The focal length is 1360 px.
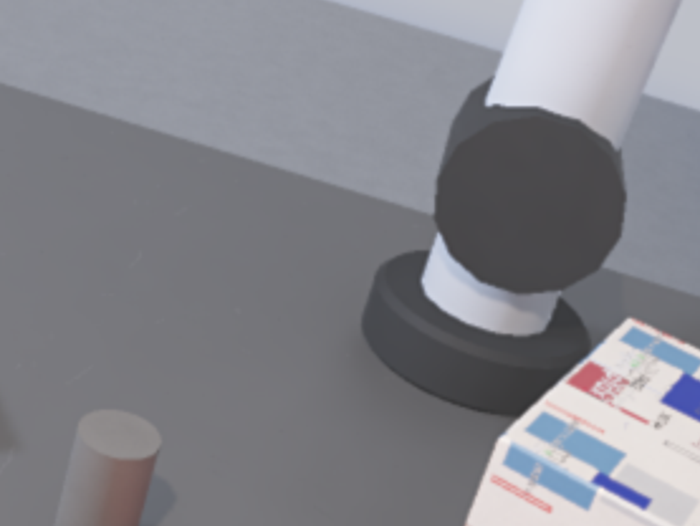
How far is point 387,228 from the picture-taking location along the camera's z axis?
2.836 ft

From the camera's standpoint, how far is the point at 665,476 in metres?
0.31

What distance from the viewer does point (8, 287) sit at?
660 mm

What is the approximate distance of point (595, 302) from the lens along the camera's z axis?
2.796 ft

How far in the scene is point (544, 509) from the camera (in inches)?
12.06
